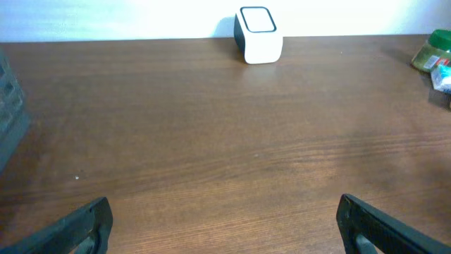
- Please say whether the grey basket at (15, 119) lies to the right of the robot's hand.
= no
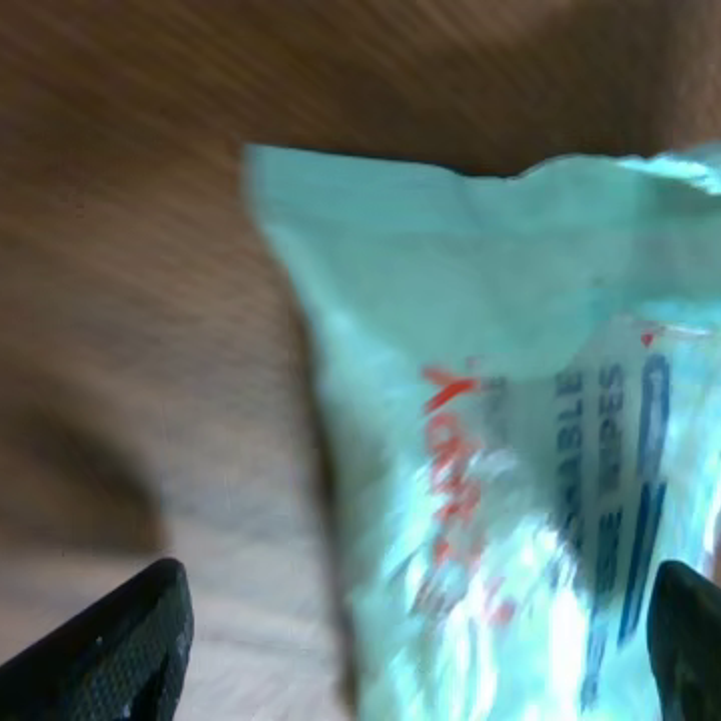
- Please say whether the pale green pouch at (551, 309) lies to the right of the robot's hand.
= yes
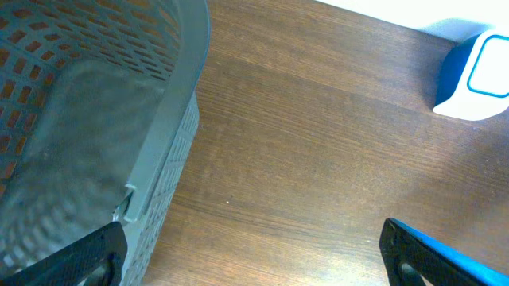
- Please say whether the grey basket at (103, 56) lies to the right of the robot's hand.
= no
